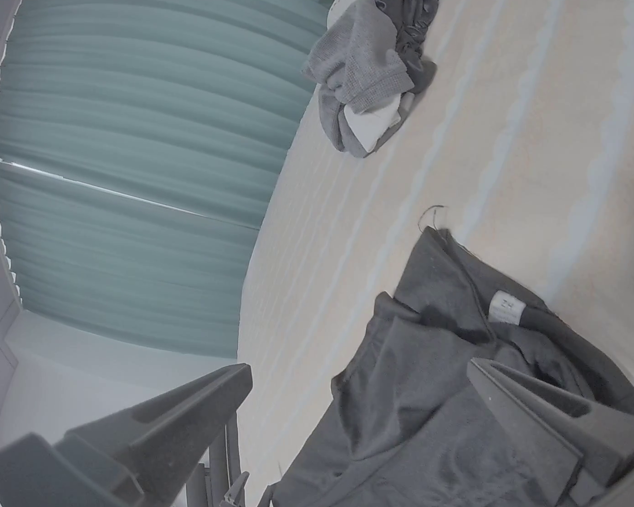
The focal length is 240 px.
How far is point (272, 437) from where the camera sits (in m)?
0.466

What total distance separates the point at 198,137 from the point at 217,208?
485 mm

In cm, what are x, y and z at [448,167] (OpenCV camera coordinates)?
(11.6, -7.7, 18.3)

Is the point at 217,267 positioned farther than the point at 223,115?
Yes

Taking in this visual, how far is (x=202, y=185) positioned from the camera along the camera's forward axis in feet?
4.850

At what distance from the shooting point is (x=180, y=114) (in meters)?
1.210

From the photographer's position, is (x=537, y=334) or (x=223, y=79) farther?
(x=223, y=79)

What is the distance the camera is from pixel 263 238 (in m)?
1.170

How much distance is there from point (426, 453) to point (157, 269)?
2.101m

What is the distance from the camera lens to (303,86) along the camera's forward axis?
4.133 ft

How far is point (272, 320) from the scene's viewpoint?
639 millimetres

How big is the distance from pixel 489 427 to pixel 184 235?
189.8 cm

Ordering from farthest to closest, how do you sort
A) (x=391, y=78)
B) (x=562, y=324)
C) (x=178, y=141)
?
1. (x=178, y=141)
2. (x=391, y=78)
3. (x=562, y=324)

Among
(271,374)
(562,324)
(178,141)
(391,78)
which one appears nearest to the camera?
(562,324)

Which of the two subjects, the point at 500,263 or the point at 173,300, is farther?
the point at 173,300

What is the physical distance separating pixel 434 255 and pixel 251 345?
2.854ft

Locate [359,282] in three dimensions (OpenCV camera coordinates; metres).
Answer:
(0.051, 0.036, 0.282)

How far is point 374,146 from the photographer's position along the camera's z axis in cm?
30.0

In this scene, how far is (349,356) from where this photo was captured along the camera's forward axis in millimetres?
266

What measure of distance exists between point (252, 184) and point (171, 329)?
5.324ft

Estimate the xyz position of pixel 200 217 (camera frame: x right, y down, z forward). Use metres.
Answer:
(-0.824, -0.247, 1.595)

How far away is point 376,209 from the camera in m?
0.279

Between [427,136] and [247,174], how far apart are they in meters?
1.461
